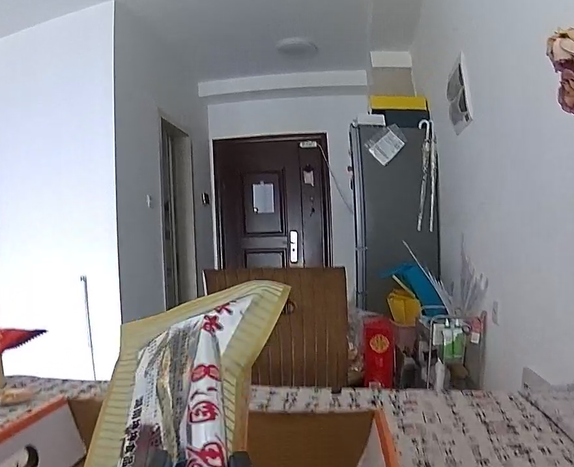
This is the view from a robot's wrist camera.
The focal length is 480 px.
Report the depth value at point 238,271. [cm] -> 131
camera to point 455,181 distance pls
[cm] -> 257
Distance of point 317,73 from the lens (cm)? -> 457
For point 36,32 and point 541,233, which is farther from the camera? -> point 36,32
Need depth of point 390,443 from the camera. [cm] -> 34
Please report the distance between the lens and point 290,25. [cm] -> 357
